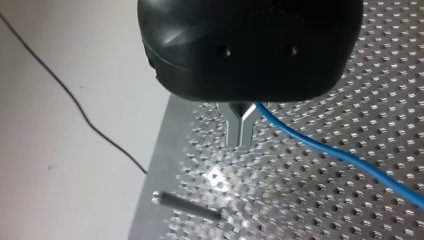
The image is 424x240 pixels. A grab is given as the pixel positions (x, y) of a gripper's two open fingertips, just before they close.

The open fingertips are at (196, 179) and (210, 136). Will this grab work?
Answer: No

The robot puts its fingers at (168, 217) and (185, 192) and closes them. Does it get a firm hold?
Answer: Yes

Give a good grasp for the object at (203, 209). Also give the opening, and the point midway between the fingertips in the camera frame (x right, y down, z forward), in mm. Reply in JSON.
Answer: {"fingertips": [[167, 220], [184, 186]], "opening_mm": 33, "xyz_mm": [-35, 67, 274]}

